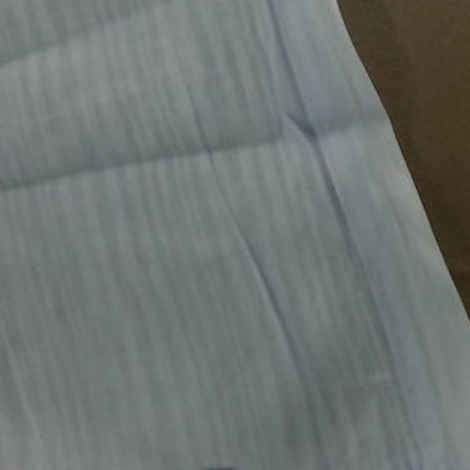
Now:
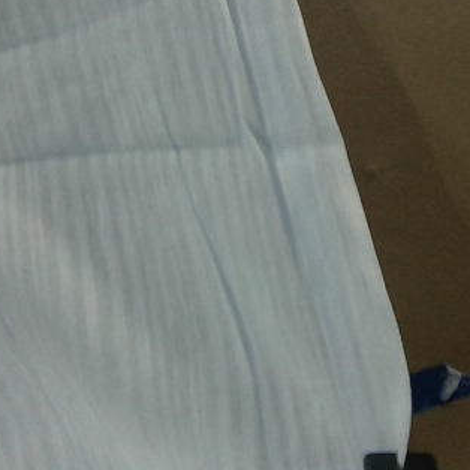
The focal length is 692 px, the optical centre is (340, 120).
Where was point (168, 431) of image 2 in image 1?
out of view
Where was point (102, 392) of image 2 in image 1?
out of view
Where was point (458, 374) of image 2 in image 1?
out of view
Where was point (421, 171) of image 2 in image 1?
out of view
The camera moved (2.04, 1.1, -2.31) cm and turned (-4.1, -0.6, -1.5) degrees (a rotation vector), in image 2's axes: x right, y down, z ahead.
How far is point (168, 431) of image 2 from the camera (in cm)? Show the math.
Match in image 1: out of view, so can't triangulate
Depth ≈ 17.9 cm
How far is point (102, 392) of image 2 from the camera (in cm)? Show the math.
Match in image 1: out of view, so can't triangulate
Depth ≈ 18.2 cm
